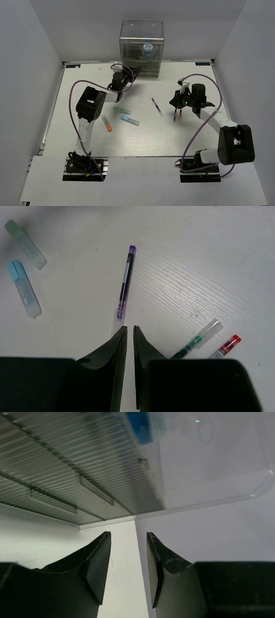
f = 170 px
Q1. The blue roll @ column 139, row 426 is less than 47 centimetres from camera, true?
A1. yep

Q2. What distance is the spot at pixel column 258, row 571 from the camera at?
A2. 3.3 centimetres

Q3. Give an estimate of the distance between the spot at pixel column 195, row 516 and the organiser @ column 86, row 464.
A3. 63.4 centimetres

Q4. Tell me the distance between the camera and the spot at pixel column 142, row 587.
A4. 63.3 centimetres

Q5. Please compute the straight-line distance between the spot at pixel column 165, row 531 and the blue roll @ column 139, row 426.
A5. 54.9 centimetres

